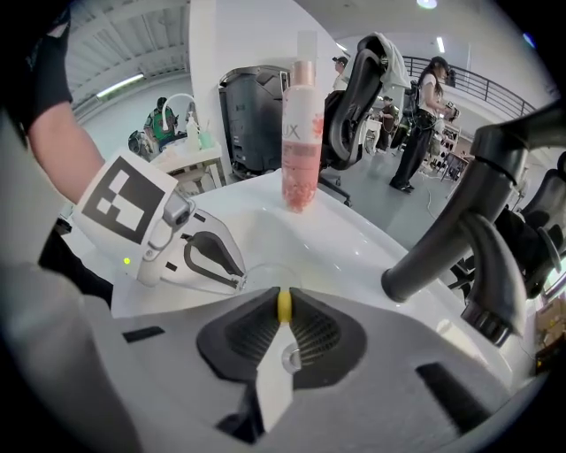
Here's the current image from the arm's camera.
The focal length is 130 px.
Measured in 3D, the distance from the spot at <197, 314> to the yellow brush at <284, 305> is 64 mm.
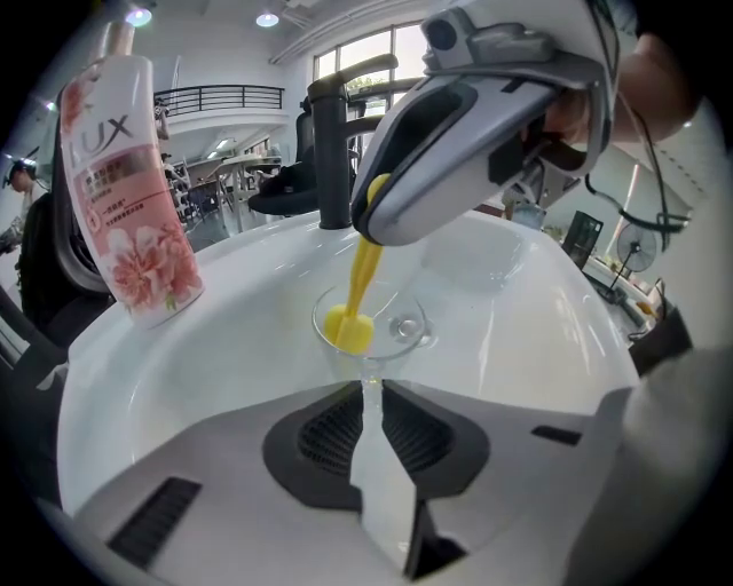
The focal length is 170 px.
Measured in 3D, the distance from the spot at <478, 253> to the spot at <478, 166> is 343 mm.
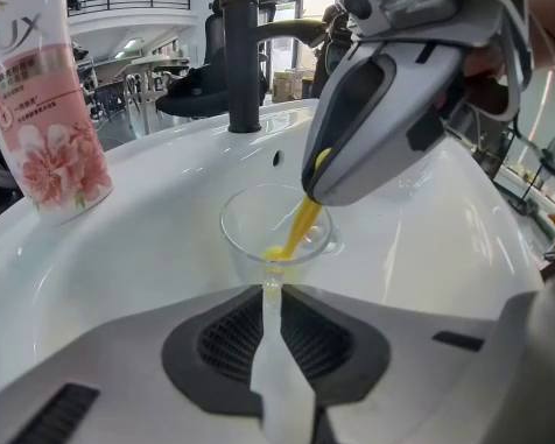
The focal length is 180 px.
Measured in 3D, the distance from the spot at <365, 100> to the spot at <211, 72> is 983 mm.
